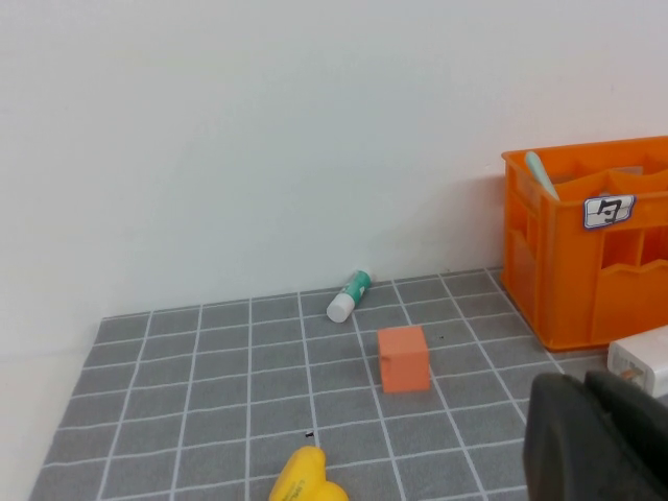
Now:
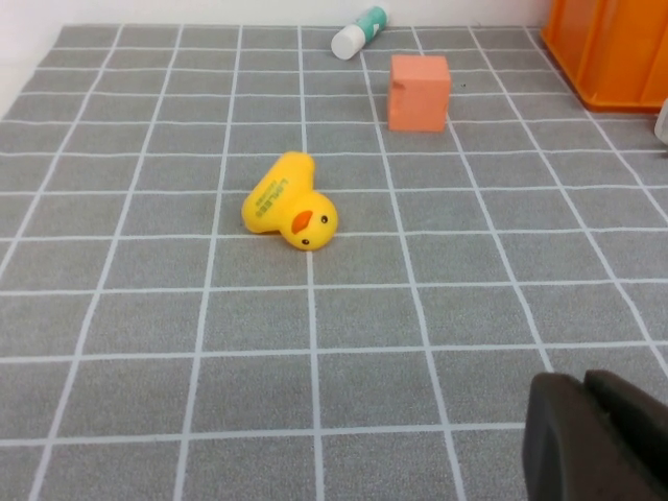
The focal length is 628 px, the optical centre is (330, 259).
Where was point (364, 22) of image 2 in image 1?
[352, 288]
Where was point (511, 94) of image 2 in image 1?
[482, 342]
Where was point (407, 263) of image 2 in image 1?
out of view
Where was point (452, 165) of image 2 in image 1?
[441, 424]
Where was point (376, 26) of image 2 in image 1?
[362, 289]
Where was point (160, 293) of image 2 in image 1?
out of view
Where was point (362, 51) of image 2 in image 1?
[353, 312]
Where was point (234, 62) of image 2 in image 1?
[247, 337]
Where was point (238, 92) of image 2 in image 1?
[254, 369]
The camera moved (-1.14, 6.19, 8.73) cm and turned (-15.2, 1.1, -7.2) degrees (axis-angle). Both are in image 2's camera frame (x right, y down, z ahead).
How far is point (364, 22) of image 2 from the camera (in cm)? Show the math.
Same point in image 1: (352, 288)
Lens distortion: small
Without the rotation = (352, 288) rotated by (15.2, -1.1, 7.2) degrees = (347, 121)
Shift in y = 121 - 22 = 99 px
Pixels from centre = 121 - 259 = -138 px
Depth = (focal length × move down - pixels from centre × move ahead) / shift = (628 × 6.19 - (-138) × 8.73) / 99 = (3887.32 - (-1204.74)) / 99 = 5092.06 / 99 = 51.4 cm
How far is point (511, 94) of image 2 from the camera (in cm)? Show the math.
Same point in image 1: (482, 342)
Lens distortion: small
Without the rotation = (482, 342) rotated by (15.2, -1.1, 7.2) degrees = (468, 192)
Shift in y = 192 - 94 = 98 px
Pixels from centre = 192 - 259 = -67 px
Depth = (focal length × move down - pixels from centre × move ahead) / shift = (628 × 6.19 - (-67) × 8.73) / 98 = (3887.32 - (-584.91)) / 98 = 4472.23 / 98 = 45.6 cm
